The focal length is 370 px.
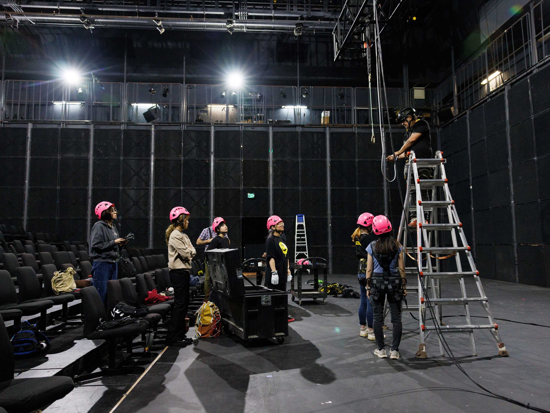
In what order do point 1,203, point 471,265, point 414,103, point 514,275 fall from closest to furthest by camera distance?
point 471,265, point 514,275, point 1,203, point 414,103

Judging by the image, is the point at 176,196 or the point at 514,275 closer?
the point at 514,275

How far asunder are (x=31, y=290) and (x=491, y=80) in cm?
1509

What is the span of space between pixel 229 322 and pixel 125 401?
8.49ft

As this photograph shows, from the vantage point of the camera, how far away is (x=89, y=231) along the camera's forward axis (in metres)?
14.8

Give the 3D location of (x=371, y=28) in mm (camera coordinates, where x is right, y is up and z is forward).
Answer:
(3385, 6203, 12937)

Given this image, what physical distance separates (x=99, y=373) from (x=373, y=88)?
655 inches

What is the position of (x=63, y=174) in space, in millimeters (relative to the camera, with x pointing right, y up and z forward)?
(-8369, 1270, 15017)

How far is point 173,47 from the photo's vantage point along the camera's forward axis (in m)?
18.2

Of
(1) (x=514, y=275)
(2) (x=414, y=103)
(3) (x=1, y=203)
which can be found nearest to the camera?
(1) (x=514, y=275)

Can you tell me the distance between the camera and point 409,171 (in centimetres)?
514

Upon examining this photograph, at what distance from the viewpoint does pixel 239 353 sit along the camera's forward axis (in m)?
4.82

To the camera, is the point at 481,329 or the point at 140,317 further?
the point at 481,329

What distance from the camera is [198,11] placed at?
1501 centimetres

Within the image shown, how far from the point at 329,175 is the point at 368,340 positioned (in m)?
11.1

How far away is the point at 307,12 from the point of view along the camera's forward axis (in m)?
15.1

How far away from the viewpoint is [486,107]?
42.3 ft

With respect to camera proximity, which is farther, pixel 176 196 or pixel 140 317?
pixel 176 196

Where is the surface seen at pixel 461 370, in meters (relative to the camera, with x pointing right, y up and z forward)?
(1.85, -1.62, 3.66)

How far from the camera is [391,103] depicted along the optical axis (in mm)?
17794

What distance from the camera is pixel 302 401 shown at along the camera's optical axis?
317 centimetres

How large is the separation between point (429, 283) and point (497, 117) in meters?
9.34

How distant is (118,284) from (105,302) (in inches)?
14.7
